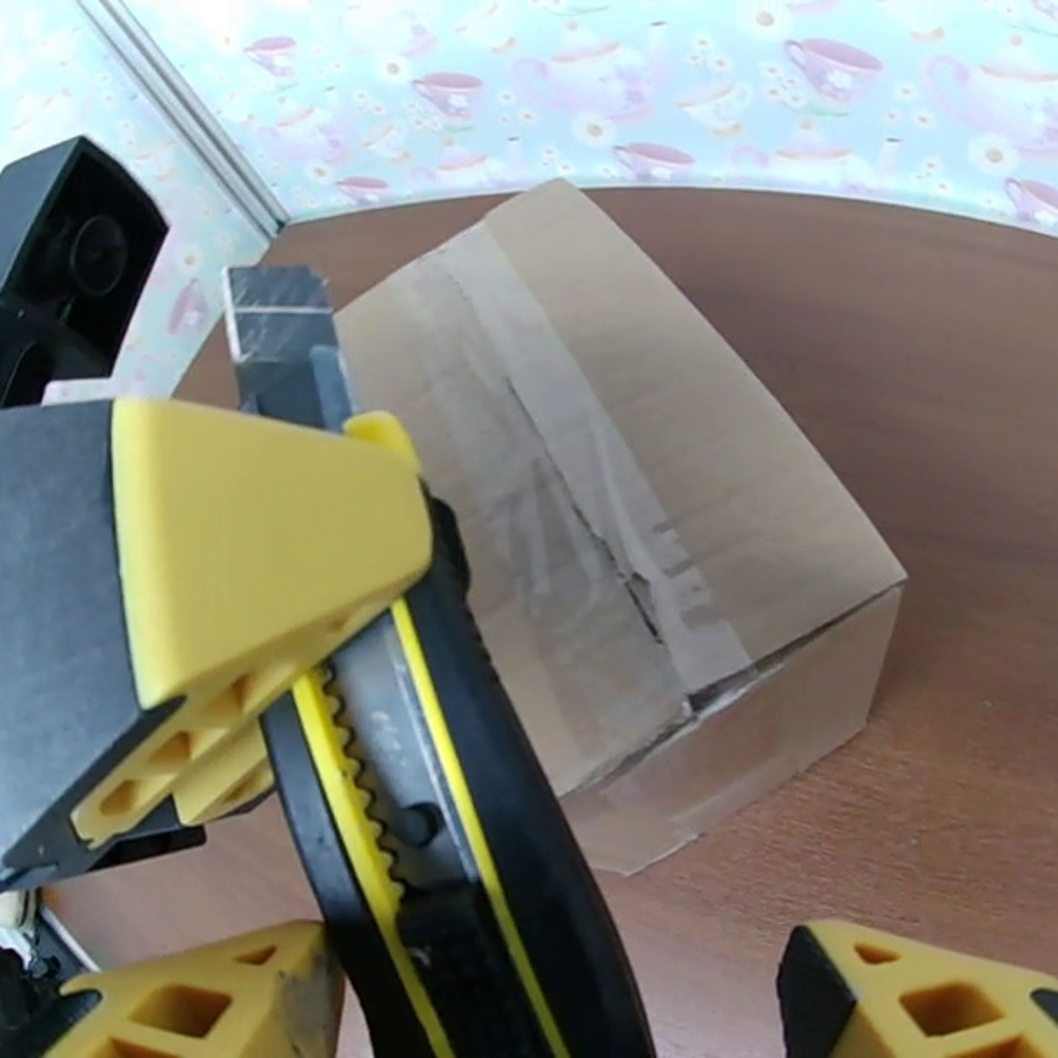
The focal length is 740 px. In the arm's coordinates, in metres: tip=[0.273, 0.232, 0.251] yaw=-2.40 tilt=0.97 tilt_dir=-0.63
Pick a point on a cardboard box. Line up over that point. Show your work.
Cardboard box: at (683, 597)
Going straight down, the gripper lands at: (591, 946)
Offset right in the picture: about 0.006 m
Offset up in the picture: about 0.082 m
Picture right, in the arm's axes = (cos(yaw), sin(yaw)) = (cos(-2.40), sin(-2.40)) = (-0.737, -0.675)
Picture up, in the arm's axes = (-sin(yaw), cos(yaw)) = (0.675, -0.737)
Move = offset right * picture right + offset up * picture up = 0.006 * (-0.737, -0.675) + 0.082 * (0.675, -0.737) = (0.051, -0.064) m
Goal = tip + move = (0.273, 0.232) + (0.051, -0.064) = (0.324, 0.168) m
Length of the move = sqrt(0.051^2 + (-0.064)^2) = 0.082 m
Lined up to begin with (within 0.02 m)? 0.082 >= 0.02, so no
